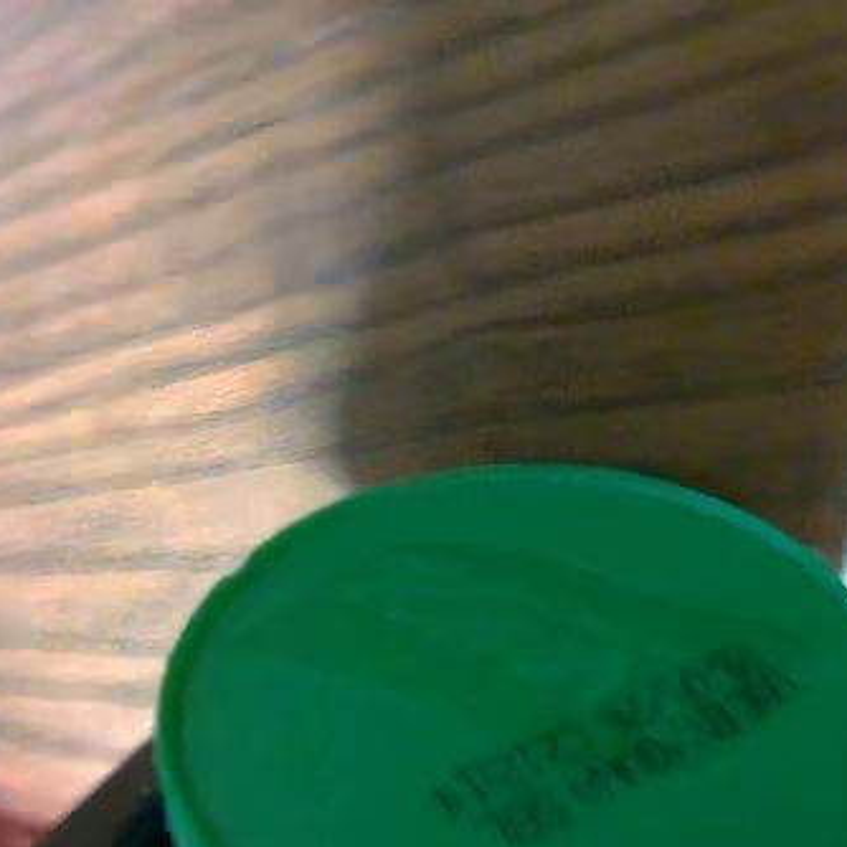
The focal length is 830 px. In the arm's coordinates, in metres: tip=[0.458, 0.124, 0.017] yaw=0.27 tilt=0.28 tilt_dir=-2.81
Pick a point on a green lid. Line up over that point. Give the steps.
Green lid: pixel (536, 701)
Spot straight below the gripper: (560, 622)
Offset right in the image: about 0.007 m (measured parallel to the ground, though from here the point appears left of the landing spot)
Offset up in the image: about 0.025 m (measured parallel to the ground, though from here the point appears below the landing spot)
Image right, in the arm's axes = (cos(yaw), sin(yaw)) = (cos(0.27), sin(0.27)) = (0.964, 0.267)
Image up, in the arm's axes = (-sin(yaw), cos(yaw)) = (-0.267, 0.964)
Move = offset right * image right + offset up * image up = 0.007 * (0.964, 0.267) + 0.025 * (-0.267, 0.964) = (0.000, 0.026) m
Goal = tip + move = (0.458, 0.124) + (0.000, 0.026) = (0.458, 0.150) m
Length of the move = sqrt(0.000^2 + 0.026^2) = 0.026 m
Lined up before moving (within 0.02 m)? 0.026 >= 0.02, so no
